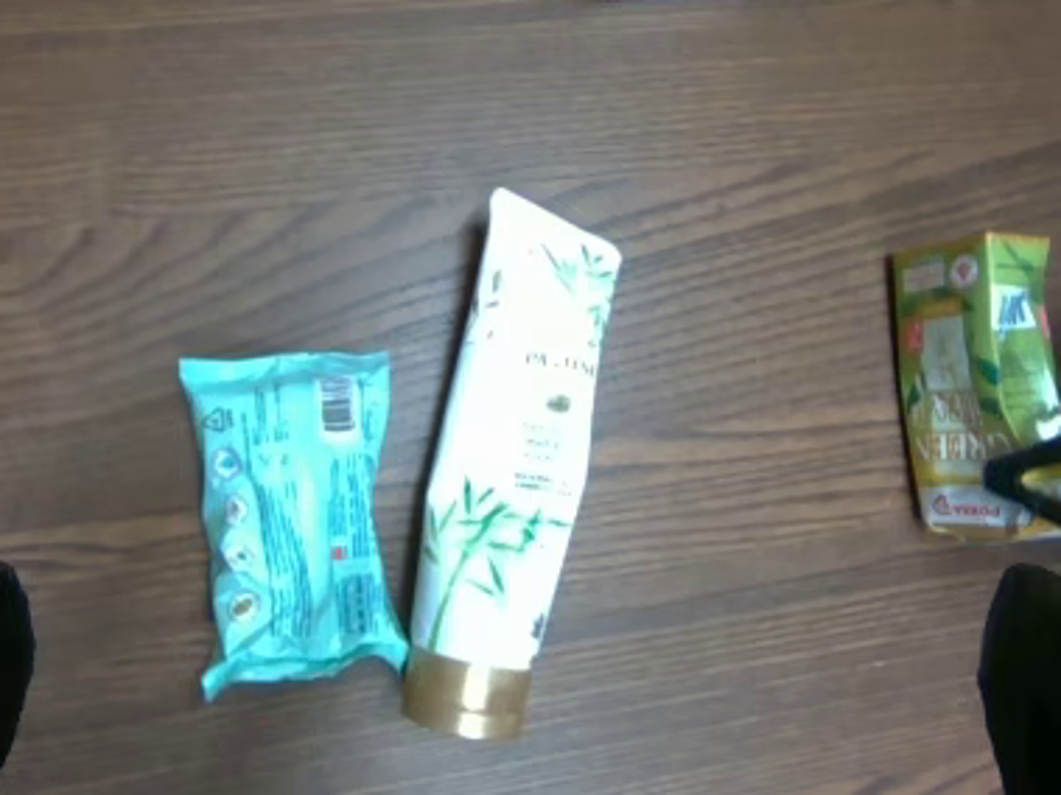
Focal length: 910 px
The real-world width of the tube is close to 2.3 in.
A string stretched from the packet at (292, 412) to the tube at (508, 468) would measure 3.5 in.
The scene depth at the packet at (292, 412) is 14.5 in.
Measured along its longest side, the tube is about 8.0 in.
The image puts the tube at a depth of 14.2 in.
